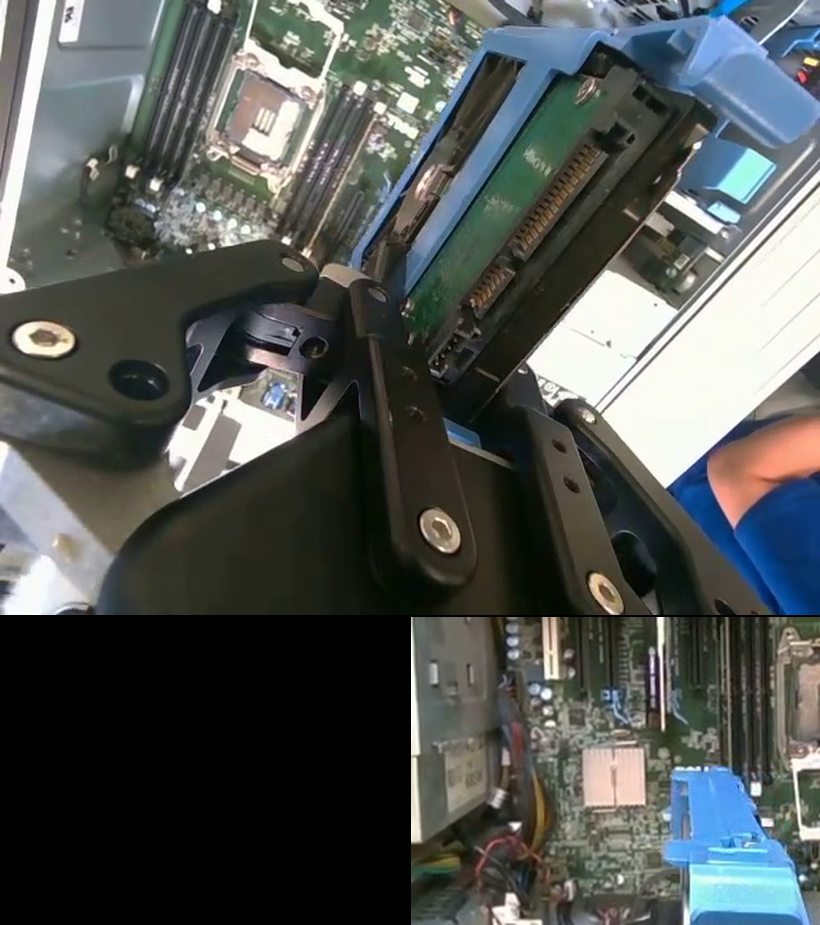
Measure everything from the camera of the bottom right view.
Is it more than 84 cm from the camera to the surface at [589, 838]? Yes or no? No
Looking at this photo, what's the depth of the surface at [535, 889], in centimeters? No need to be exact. About 46 cm.
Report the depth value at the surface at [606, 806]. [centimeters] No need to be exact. I'd estimate 46 cm.
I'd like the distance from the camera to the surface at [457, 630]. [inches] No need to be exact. Approximately 15 in.
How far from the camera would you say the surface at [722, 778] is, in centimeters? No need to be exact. Roughly 22 cm.
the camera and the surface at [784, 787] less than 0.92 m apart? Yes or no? Yes
